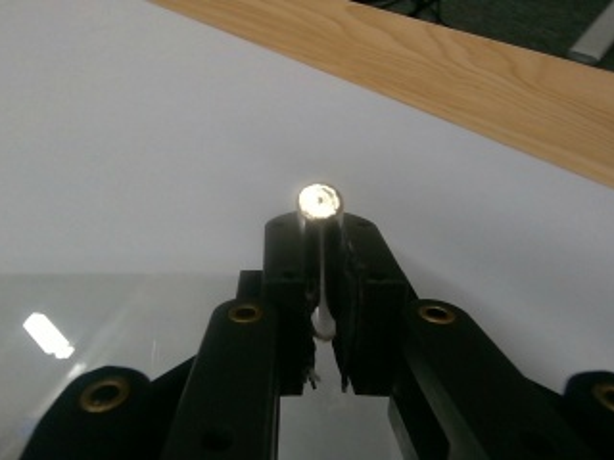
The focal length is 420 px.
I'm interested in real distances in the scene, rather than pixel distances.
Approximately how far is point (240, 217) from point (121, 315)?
6.0cm

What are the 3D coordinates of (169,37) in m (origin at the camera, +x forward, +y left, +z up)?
(0.254, 0.086, 0.121)

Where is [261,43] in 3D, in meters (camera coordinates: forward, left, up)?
(0.271, 0.030, 0.122)

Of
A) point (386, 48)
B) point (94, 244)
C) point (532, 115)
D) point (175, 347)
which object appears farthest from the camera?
point (386, 48)

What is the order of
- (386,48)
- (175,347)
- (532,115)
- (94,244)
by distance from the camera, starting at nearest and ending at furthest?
(175,347)
(94,244)
(532,115)
(386,48)

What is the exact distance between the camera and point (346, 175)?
17.8 centimetres

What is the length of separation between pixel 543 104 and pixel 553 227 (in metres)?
0.088

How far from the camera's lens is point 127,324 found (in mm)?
151

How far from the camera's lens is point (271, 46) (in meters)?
0.267

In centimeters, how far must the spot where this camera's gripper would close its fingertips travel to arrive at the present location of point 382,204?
6.4

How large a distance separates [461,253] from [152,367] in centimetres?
11.5

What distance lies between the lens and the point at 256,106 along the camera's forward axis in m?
0.208

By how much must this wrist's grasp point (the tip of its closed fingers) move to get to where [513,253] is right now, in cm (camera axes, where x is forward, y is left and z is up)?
(3.7, -7.1, -0.2)

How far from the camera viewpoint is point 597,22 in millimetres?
1130

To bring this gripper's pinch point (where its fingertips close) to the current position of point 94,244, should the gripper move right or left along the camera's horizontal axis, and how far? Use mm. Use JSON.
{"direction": "left", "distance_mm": 92}

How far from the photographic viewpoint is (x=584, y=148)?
0.635 feet

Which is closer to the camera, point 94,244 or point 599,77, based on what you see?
point 94,244

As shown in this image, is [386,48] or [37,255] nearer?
[37,255]

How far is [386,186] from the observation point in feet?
0.564

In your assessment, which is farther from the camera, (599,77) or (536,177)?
(599,77)

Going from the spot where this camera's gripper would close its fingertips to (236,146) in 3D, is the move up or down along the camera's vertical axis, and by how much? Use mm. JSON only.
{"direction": "up", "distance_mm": 46}

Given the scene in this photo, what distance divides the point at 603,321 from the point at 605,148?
0.095 metres

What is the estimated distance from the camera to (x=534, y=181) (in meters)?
0.165

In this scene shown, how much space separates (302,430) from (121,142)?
0.531ft

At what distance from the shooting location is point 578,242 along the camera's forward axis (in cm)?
15.0

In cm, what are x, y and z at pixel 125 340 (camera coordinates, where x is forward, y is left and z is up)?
(14.8, 6.7, -4.0)

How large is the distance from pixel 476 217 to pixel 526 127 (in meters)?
0.074
